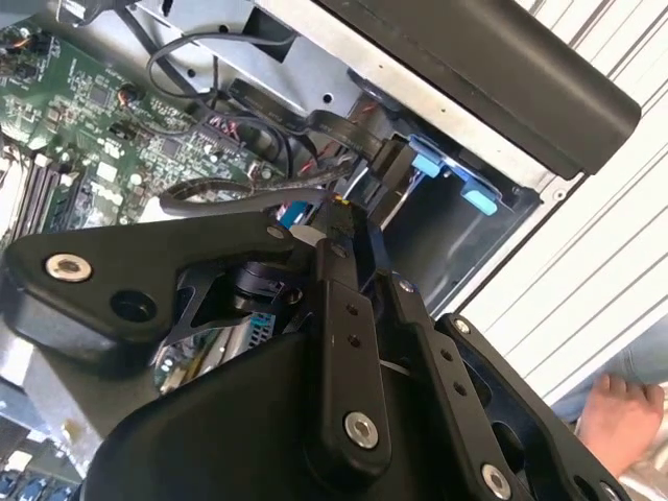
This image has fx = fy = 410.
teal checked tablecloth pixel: Not found
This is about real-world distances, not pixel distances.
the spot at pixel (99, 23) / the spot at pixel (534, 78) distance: 0.285 m
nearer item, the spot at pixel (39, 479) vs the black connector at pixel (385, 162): The black connector at pixel (385, 162)
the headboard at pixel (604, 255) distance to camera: Headboard not visible
